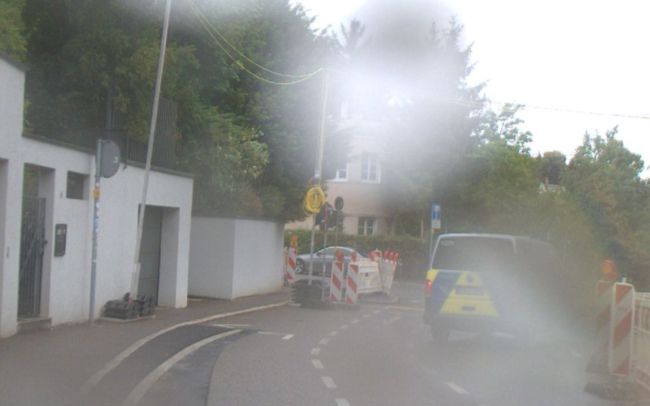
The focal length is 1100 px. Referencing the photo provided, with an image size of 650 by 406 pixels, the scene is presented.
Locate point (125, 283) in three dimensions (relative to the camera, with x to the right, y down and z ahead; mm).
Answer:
(-3747, 1447, 20411)

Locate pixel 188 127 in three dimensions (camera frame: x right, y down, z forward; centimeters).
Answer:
(-350, -185, 2801)

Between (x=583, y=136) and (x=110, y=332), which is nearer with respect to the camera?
(x=110, y=332)

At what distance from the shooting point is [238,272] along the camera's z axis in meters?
28.4

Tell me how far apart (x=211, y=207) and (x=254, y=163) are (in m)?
1.63

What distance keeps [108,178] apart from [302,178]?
49.8 feet

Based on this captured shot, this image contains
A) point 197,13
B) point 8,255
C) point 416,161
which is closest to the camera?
point 8,255

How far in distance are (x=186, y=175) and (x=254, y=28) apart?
35.2 feet

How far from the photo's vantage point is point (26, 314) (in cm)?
1614

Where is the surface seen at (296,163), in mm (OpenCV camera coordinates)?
(-853, -1108, 32350)

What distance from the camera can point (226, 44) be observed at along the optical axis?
30240 mm

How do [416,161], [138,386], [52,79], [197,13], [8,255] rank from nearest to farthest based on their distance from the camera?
[138,386]
[8,255]
[52,79]
[197,13]
[416,161]

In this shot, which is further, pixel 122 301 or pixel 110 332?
pixel 122 301

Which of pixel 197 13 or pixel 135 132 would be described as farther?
pixel 197 13

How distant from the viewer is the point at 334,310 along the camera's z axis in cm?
2687

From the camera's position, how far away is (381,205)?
56.3 m

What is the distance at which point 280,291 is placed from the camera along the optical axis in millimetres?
33028

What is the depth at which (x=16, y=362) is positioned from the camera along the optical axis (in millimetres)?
12554

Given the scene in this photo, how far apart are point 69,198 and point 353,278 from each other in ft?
33.9

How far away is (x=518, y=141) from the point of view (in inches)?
3047

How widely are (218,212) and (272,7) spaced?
7318 mm

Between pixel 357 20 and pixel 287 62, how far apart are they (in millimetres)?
43968

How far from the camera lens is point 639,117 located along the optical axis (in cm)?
2709
